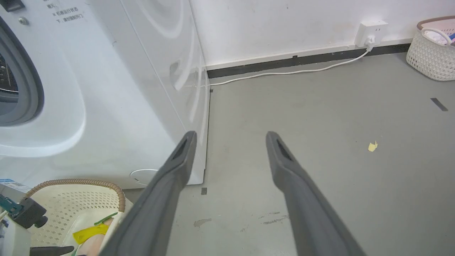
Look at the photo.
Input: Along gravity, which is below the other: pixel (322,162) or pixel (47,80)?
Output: pixel (322,162)
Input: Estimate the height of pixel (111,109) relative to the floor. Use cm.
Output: approx. 33.7 centimeters
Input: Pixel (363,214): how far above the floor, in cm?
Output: approx. 0.0 centimeters
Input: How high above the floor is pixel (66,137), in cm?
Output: approx. 27.1 centimeters
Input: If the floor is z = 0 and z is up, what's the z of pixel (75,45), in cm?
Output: approx. 43.1 centimeters
